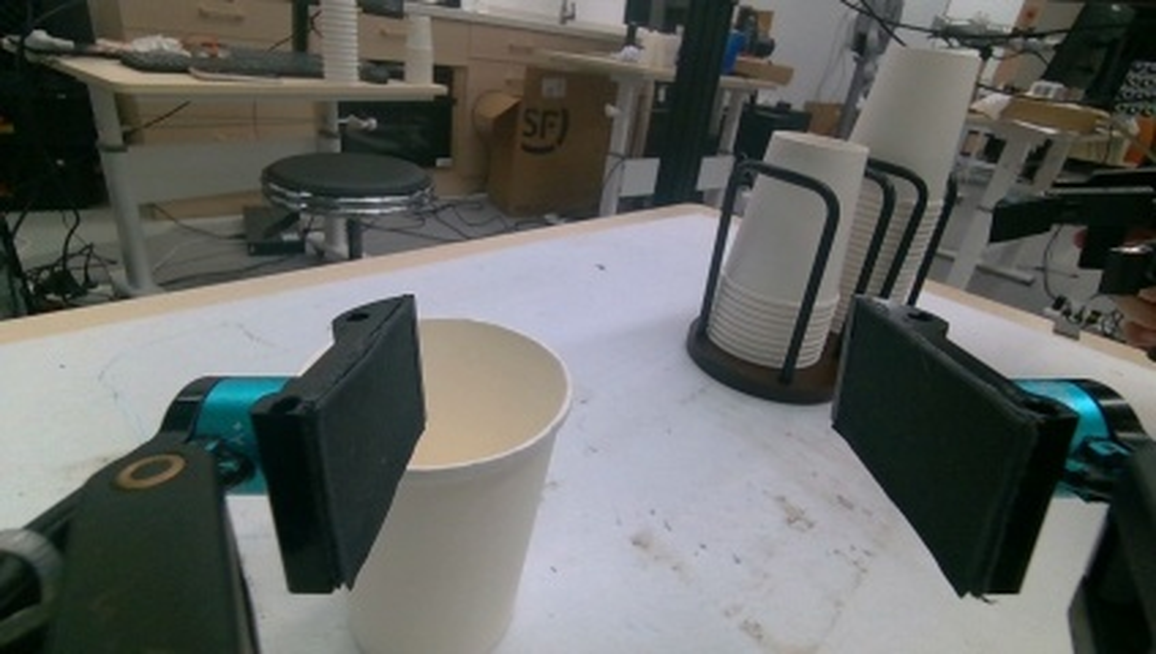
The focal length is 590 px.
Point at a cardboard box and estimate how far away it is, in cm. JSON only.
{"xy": [543, 129], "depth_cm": 263.9}
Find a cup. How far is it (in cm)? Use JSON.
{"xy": [434, 589], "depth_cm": 16.0}
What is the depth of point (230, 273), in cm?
182.6
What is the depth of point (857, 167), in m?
0.323
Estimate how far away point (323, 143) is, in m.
1.845
